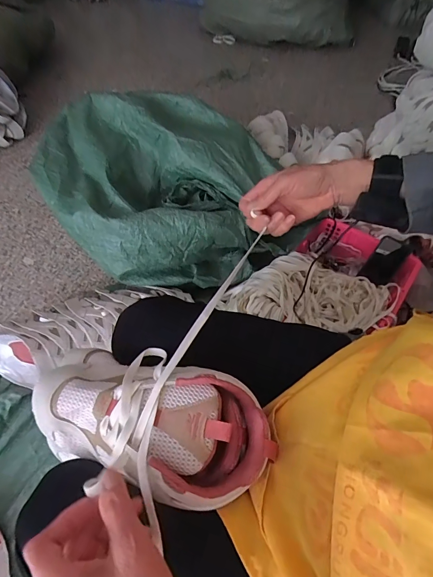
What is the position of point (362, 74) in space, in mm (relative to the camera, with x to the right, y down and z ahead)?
(465, -683, 1040)

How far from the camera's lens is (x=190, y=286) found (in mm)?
816

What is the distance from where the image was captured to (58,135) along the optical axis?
2.454 feet

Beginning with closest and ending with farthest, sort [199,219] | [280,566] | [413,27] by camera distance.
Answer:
[280,566], [199,219], [413,27]

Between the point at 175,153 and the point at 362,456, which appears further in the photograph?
the point at 175,153

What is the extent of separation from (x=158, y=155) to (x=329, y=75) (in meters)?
0.687

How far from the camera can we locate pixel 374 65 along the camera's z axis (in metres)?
1.004

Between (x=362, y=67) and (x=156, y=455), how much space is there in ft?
3.995

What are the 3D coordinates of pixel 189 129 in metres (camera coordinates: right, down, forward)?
(-0.062, -0.372, 0.763)

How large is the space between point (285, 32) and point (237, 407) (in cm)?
107.3

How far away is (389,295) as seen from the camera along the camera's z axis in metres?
0.791

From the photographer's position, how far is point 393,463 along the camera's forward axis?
214 millimetres

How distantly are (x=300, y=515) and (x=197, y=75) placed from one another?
1.368 m

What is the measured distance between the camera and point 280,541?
0.909 ft

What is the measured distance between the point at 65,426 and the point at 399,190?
17.98 inches

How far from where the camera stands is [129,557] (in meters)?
0.199

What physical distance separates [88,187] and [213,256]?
341 millimetres

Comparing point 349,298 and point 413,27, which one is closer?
point 349,298

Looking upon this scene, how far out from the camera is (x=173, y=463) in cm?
28.3

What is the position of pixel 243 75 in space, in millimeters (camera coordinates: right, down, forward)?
(88, -705, 1081)

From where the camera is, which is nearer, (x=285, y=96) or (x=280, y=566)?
(x=280, y=566)

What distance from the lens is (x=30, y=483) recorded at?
0.658 metres

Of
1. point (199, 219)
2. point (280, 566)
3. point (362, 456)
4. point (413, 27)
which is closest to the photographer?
point (362, 456)
